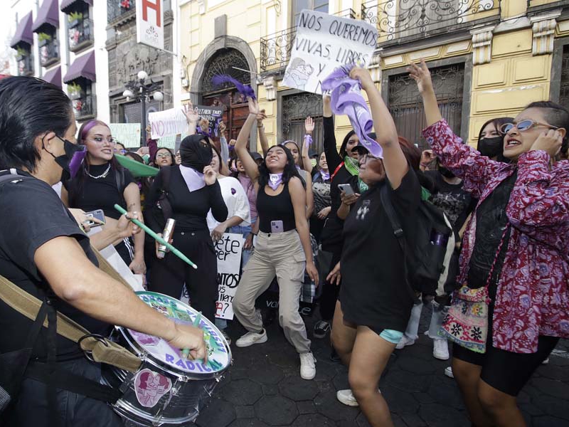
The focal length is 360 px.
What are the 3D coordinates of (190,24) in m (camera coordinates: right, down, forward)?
(-3.49, -6.97, 13.11)

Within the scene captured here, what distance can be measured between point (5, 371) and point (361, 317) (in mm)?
1642

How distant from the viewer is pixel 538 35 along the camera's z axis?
272 inches

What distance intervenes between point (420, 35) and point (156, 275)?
318 inches

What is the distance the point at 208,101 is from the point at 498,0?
30.8ft

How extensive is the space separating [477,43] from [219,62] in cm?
830

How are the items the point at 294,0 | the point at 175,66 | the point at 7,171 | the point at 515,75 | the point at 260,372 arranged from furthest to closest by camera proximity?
the point at 175,66
the point at 294,0
the point at 515,75
the point at 260,372
the point at 7,171

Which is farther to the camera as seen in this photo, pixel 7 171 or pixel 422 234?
pixel 422 234

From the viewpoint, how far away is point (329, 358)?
11.4 ft

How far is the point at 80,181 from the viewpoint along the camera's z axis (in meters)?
2.90

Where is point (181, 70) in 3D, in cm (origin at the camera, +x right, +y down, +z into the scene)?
(-389, -541, 1341)

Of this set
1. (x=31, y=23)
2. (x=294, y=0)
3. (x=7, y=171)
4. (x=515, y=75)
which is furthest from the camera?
(x=31, y=23)

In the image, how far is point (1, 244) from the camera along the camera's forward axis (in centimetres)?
108

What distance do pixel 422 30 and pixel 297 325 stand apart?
801cm

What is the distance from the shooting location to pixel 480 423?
2038mm

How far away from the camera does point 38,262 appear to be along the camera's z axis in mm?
1013

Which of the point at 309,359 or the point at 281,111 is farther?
the point at 281,111

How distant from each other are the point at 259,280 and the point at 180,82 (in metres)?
12.3

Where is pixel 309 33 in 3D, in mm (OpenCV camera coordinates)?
(220, -1580, 3127)

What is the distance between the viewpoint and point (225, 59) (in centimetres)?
1241

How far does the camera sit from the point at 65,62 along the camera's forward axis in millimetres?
20266

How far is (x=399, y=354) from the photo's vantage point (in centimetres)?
359

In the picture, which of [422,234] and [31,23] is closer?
[422,234]
